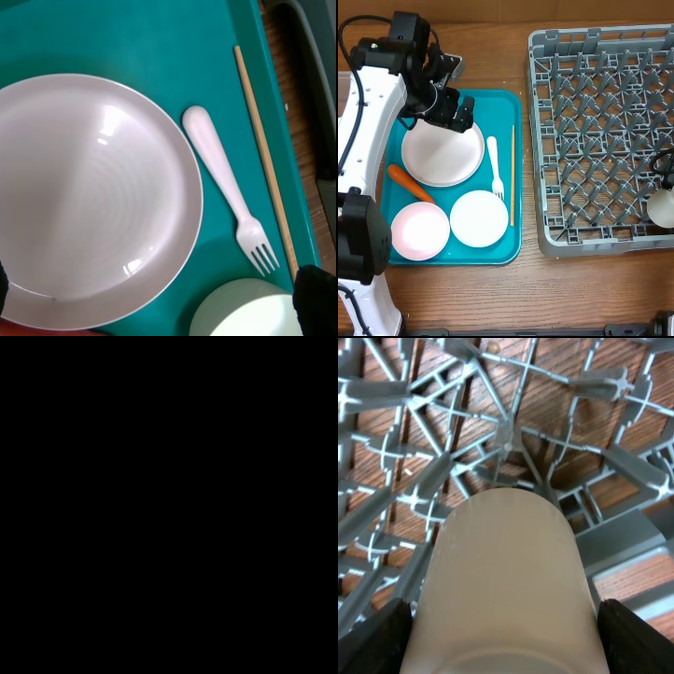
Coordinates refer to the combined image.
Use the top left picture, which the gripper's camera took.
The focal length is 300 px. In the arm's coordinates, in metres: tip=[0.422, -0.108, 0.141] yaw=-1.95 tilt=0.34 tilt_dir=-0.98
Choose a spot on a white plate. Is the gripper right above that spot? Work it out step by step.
White plate: pixel (65, 202)
Spot straight below the gripper: (113, 181)
Error right in the image ≈ -0.036 m
Error up in the image ≈ -0.014 m
Image right, in the arm's axes = (cos(yaw), sin(yaw)) = (cos(-1.95), sin(-1.95)) = (-0.370, -0.929)
Image up, in the arm's axes = (-sin(yaw), cos(yaw)) = (0.929, -0.370)
Move = error right × image right + error up × image up = -0.036 × (-0.370, -0.929) + (-0.014) × (0.929, -0.370) = (0.000, 0.039) m
Goal = tip + move = (0.422, -0.108) + (0.000, 0.039) = (0.422, -0.069) m
Length of the move = √(0.000² + 0.039²) = 0.039 m
Lined up (within 0.02 m)? 0.039 ≥ 0.02, so no
